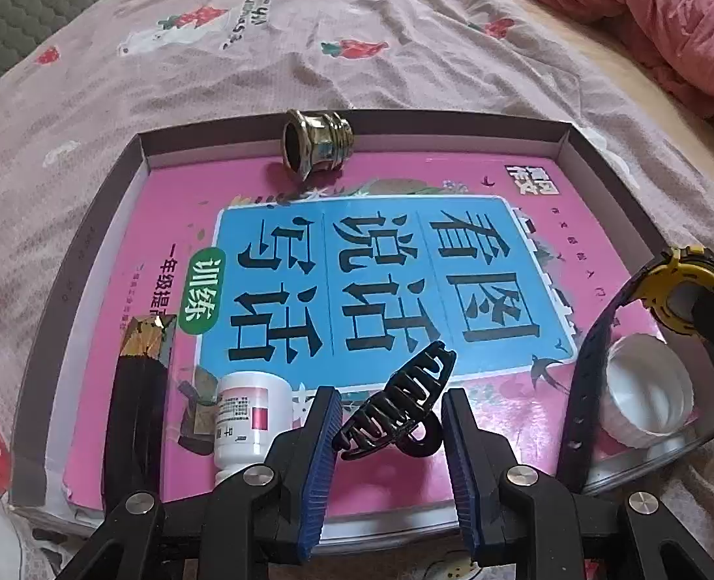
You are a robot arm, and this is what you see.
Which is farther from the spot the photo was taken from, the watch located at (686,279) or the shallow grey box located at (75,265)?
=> the shallow grey box
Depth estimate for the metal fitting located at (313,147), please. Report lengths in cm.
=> 20.3 cm
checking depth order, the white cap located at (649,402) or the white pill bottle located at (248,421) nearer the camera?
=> the white pill bottle
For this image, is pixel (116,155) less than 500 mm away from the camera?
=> yes
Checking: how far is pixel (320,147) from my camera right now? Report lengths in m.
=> 0.206 m
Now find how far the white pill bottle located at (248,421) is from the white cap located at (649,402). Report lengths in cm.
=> 16.4 cm
